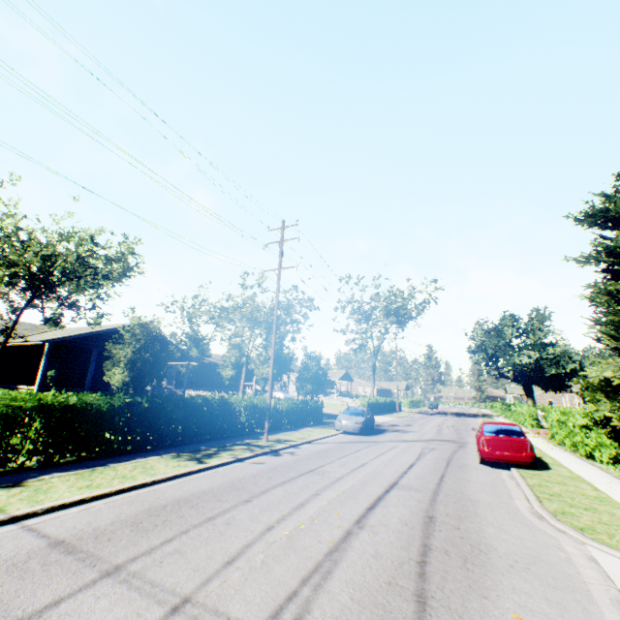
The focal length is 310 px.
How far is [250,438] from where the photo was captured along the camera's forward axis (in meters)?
15.7

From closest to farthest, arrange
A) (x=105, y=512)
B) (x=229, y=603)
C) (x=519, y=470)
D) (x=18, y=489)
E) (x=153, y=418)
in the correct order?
(x=229, y=603) < (x=105, y=512) < (x=18, y=489) < (x=519, y=470) < (x=153, y=418)

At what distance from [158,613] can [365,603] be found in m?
2.43

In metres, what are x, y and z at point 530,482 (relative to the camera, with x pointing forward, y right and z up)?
(9.63, 6.85, -5.37)

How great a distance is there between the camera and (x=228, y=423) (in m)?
15.5

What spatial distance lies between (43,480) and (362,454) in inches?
422

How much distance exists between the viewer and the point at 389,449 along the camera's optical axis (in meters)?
14.9

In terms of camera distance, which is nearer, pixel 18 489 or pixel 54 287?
pixel 18 489

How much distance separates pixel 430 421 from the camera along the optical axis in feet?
110

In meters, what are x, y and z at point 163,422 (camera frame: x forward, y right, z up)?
(12.32, -5.83, -4.49)

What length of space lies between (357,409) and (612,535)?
1591cm

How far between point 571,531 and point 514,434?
268 inches

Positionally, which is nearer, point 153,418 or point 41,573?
point 41,573

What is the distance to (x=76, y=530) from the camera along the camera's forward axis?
5379 mm

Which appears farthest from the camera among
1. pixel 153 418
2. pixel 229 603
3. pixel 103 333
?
pixel 103 333

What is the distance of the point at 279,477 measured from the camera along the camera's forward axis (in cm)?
930

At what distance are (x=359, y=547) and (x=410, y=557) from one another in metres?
0.80

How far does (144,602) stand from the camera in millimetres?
3674

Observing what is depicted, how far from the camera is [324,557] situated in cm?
484

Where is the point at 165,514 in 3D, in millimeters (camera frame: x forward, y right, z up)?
(6191, -2893, -4092)

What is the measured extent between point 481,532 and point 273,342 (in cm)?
1167

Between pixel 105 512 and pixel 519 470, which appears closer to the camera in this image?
pixel 105 512

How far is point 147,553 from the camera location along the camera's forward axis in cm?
473
